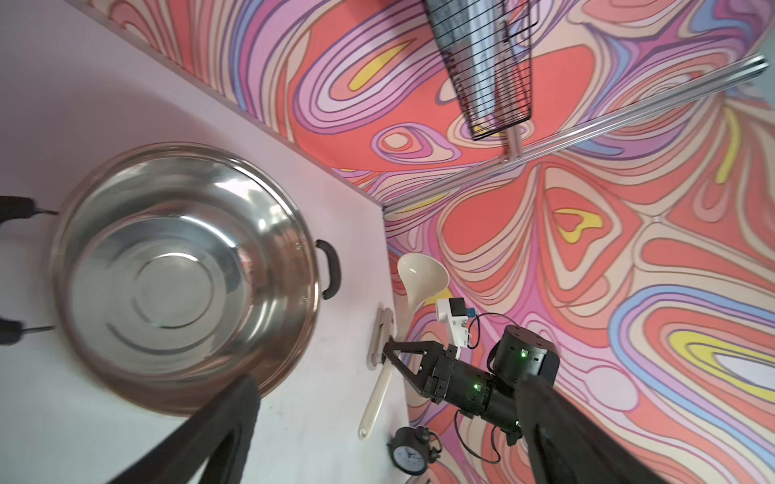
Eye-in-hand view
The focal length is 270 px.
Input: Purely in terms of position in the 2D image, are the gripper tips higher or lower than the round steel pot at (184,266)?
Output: lower
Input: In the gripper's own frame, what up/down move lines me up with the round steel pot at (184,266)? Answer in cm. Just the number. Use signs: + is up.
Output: -10.3
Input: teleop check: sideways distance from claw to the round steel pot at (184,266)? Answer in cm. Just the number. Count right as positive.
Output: -26.8
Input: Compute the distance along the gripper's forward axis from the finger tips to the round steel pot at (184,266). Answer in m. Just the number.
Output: 0.239
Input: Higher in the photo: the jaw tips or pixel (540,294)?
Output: pixel (540,294)
